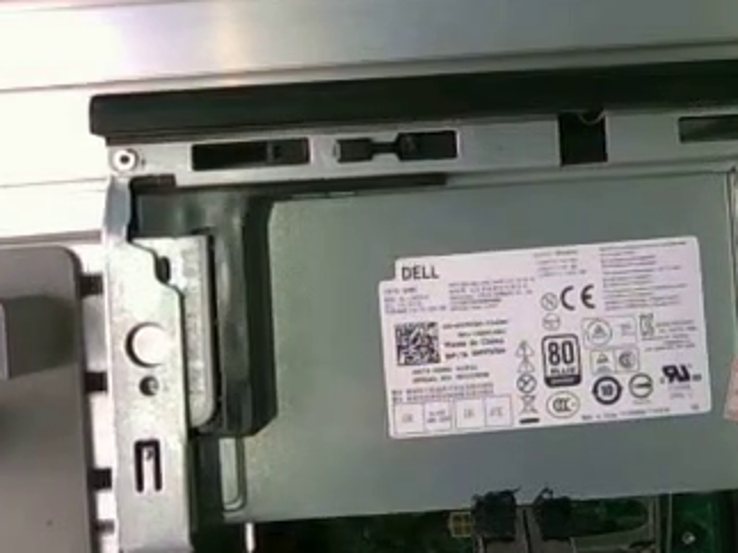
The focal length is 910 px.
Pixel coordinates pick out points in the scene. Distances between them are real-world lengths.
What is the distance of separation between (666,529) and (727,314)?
0.164m

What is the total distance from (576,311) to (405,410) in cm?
4.7

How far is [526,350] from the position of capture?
214 millimetres

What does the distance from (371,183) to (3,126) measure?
234 millimetres

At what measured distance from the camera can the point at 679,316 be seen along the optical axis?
0.211m

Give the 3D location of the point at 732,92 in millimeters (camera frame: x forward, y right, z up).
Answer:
(199, 84, 42)

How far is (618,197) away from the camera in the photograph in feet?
0.690

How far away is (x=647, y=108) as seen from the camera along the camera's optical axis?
200mm

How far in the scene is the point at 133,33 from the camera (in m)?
0.380

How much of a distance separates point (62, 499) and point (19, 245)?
10.4 centimetres

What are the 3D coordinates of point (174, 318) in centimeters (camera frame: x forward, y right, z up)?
(20.7, -4.2, -0.9)

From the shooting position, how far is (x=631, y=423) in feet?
0.699

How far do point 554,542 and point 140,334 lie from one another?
10.6 centimetres

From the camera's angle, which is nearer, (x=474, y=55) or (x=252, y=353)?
(x=252, y=353)

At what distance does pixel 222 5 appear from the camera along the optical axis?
1.235 feet

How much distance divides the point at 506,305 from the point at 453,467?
0.040 meters

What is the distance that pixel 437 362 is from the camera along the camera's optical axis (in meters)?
0.216

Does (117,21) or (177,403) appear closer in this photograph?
(177,403)

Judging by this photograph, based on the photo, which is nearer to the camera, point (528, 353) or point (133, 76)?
point (528, 353)

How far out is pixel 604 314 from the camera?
0.212 metres

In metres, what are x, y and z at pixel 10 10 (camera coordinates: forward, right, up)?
(0.385, -0.148, 0.111)
